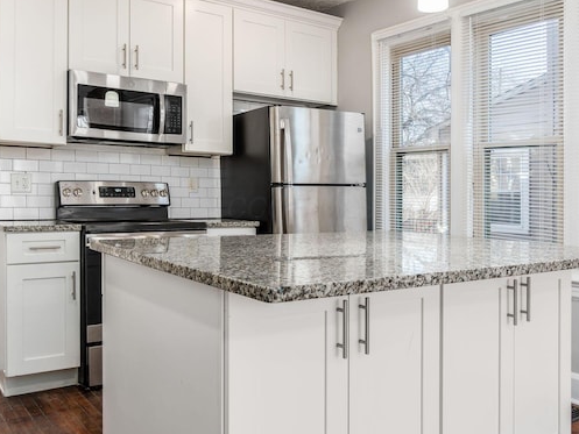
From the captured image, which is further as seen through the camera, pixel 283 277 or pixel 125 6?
pixel 125 6

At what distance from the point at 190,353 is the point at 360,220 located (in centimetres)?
263

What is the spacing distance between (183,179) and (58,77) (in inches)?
43.6

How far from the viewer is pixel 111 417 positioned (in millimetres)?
1954

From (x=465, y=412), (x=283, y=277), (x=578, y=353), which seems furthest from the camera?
(x=578, y=353)

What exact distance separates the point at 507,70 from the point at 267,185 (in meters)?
1.57

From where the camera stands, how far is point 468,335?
163 centimetres

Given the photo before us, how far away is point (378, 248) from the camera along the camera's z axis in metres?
1.83

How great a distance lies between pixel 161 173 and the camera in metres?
3.92

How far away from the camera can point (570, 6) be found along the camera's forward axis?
287cm

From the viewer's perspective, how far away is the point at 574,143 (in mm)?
2866

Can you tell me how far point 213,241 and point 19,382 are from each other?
168 centimetres

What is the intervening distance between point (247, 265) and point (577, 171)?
221cm

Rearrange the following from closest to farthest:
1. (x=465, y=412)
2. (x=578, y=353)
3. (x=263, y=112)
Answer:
(x=465, y=412)
(x=578, y=353)
(x=263, y=112)

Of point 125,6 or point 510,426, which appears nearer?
point 510,426

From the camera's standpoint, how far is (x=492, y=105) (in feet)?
10.9

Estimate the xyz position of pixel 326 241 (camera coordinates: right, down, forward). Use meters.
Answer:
(0.14, 0.09, 2.07)

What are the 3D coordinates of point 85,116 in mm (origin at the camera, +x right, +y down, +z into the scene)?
(-1148, -565, 3241)

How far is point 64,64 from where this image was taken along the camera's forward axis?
127 inches

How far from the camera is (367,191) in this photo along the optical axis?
4.15 m

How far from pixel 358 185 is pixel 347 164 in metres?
0.17

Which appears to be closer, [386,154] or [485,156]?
[485,156]

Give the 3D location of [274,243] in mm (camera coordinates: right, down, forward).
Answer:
(-52, 92, 1977)
